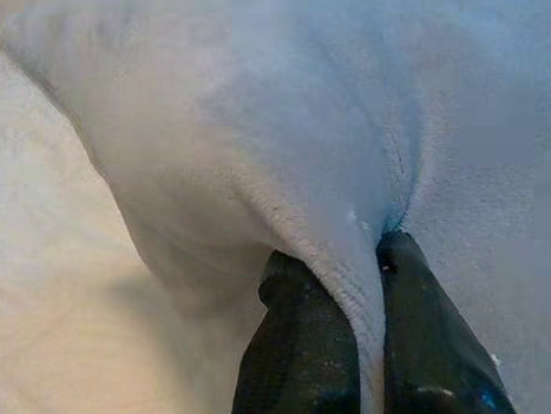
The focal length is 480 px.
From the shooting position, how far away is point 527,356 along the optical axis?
0.282ft

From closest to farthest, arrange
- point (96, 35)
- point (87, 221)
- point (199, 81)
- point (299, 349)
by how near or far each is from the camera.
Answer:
1. point (299, 349)
2. point (199, 81)
3. point (96, 35)
4. point (87, 221)

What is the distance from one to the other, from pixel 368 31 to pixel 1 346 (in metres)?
0.379

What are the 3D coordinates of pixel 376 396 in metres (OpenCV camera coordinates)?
(0.014, 0.026, 0.064)

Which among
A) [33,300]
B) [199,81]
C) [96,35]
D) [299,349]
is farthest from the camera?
[33,300]

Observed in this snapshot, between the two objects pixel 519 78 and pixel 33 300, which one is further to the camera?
pixel 33 300

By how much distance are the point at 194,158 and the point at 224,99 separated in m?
0.013

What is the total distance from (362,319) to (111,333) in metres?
0.358

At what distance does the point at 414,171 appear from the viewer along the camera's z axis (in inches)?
4.05

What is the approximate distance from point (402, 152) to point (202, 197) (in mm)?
43

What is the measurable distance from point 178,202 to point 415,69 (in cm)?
6.4

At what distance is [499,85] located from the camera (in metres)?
0.115

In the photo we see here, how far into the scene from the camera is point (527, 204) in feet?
0.345

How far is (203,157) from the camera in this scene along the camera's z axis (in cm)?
8.5

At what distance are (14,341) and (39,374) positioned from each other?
4.3cm

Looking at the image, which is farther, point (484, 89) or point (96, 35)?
point (96, 35)

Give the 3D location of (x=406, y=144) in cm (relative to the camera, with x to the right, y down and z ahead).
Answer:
(2.8, -1.3, 10.4)

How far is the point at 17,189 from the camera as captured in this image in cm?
56.1

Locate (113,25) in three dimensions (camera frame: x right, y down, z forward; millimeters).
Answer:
(-53, -59, 166)

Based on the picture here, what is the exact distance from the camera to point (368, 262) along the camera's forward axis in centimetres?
7.0

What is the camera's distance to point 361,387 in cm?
6.3

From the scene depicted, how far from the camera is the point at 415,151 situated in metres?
0.105

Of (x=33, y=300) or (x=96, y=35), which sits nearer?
(x=96, y=35)
